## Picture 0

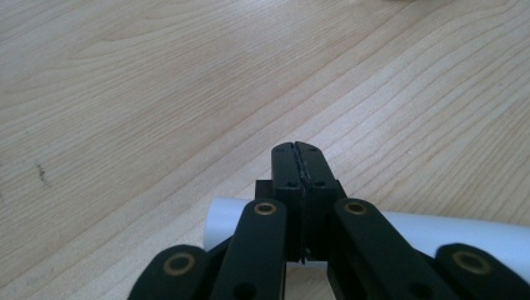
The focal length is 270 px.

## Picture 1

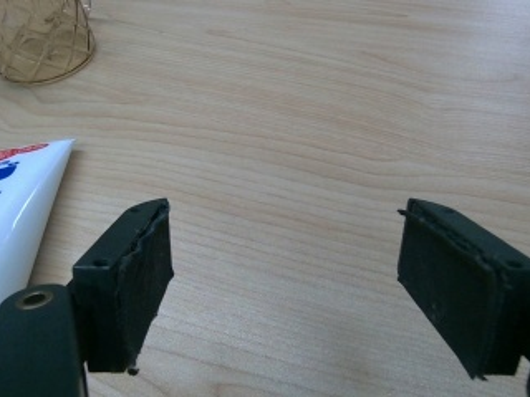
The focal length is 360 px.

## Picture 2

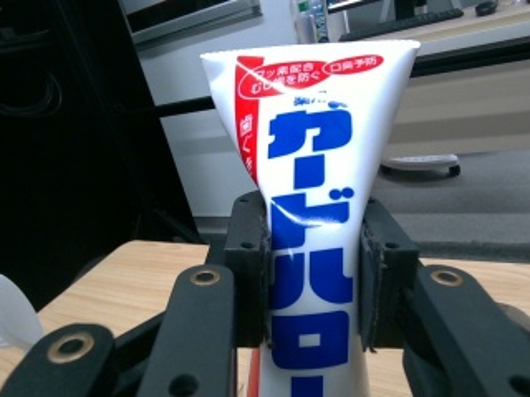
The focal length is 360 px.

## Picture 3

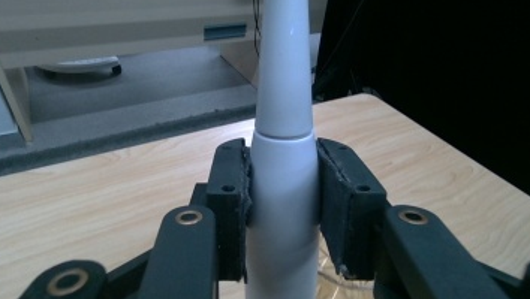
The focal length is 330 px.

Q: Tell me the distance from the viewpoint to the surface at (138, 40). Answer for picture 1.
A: 0.268m
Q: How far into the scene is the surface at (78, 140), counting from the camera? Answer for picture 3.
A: 1.297m
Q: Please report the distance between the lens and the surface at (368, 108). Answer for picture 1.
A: 0.216m
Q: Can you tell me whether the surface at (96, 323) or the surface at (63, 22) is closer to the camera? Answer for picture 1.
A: the surface at (96, 323)
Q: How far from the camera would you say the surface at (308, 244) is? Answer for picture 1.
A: 0.163m
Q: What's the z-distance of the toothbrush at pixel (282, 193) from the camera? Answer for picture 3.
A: 0.092m
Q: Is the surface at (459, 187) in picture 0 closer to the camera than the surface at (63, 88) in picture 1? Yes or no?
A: yes
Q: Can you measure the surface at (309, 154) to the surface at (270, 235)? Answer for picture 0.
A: 0.040m
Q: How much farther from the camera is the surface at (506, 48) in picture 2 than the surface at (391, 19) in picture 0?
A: 0.590m
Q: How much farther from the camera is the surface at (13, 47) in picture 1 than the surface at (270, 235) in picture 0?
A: 0.157m
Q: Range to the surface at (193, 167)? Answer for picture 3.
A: 0.439m
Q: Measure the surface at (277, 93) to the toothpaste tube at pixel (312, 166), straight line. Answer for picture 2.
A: 0.020m
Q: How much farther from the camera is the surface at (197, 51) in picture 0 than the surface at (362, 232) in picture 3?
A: 0.087m
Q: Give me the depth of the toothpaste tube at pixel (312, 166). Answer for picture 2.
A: 0.087m
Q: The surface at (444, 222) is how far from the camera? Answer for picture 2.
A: 1.392m
